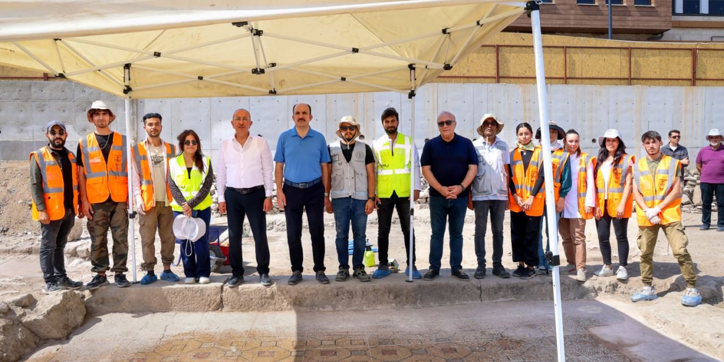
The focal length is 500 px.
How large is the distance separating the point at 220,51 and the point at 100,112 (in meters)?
1.45

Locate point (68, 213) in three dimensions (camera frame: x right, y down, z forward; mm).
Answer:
(-3108, 344, 5285)

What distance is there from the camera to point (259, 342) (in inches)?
177

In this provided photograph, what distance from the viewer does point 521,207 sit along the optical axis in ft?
18.5

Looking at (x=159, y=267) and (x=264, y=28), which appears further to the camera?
(x=159, y=267)

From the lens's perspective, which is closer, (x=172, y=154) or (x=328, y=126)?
(x=172, y=154)

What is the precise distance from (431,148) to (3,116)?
50.1ft

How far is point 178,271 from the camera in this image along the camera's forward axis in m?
6.75

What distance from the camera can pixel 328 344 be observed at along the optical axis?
443 cm

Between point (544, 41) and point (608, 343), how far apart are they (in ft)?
52.7

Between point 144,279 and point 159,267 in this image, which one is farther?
point 159,267

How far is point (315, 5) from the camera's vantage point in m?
3.19

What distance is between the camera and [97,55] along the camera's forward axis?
5.11m

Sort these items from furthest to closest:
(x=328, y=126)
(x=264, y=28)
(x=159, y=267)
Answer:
(x=328, y=126) → (x=159, y=267) → (x=264, y=28)

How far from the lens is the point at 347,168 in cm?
547

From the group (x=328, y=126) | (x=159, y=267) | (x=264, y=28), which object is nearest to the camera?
(x=264, y=28)

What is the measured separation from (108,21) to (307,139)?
2619mm

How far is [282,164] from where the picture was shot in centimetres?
544

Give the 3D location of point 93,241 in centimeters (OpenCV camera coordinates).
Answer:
(-287, 65, 534)

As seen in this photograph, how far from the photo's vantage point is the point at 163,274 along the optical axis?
567 centimetres

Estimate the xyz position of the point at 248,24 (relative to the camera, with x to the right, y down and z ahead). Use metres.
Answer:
(-1.02, -1.40, 4.48)

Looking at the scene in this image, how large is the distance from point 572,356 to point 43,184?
5279 millimetres

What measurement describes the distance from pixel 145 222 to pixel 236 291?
1295mm
